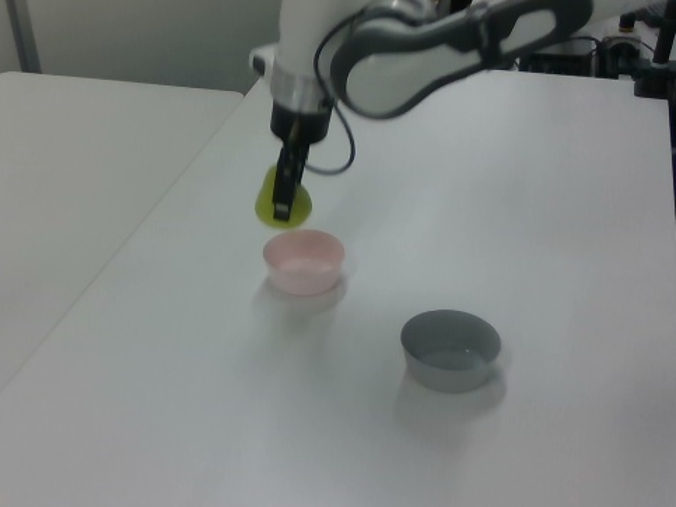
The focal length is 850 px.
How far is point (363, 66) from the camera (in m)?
0.868
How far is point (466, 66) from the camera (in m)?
0.856
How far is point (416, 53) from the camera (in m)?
0.854
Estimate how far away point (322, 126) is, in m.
1.051
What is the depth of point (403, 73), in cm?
86.3
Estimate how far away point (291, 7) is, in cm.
94.5
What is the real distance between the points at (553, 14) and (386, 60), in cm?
16.0
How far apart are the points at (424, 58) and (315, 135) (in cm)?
22.2
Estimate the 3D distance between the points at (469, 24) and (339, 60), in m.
0.134
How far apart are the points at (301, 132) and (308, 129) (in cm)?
0.9
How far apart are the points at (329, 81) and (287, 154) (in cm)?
11.5
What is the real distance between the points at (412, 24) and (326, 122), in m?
0.191
